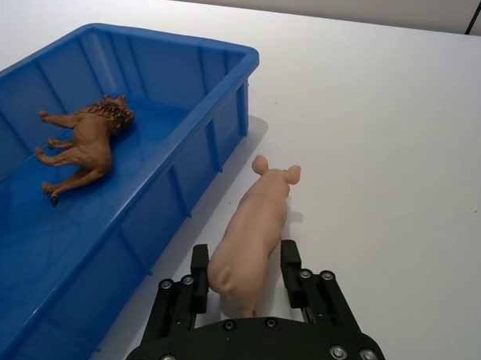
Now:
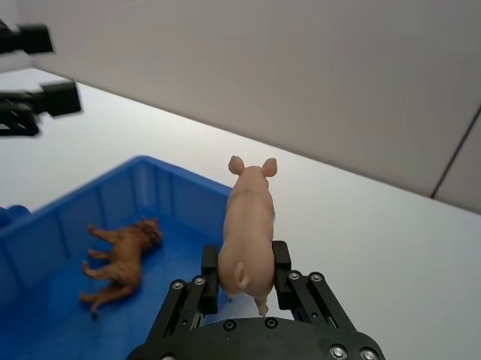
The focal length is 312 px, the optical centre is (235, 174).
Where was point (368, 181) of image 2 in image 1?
[383, 29]
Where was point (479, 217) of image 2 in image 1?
out of view
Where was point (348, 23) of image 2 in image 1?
out of view
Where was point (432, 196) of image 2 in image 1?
[467, 32]
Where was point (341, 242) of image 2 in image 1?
[351, 96]
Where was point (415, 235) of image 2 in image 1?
[446, 77]
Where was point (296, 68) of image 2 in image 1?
out of view
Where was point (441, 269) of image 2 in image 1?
[479, 107]
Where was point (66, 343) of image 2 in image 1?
[33, 235]
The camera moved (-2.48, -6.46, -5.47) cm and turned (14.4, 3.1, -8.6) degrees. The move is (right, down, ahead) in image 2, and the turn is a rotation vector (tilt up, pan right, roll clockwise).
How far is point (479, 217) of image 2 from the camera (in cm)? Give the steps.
Same point in image 1: out of view, so can't triangulate
Depth by eye ≈ 44.4 cm
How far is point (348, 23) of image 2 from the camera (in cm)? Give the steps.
Same point in image 1: out of view, so can't triangulate
Depth by eye ≈ 43.4 cm
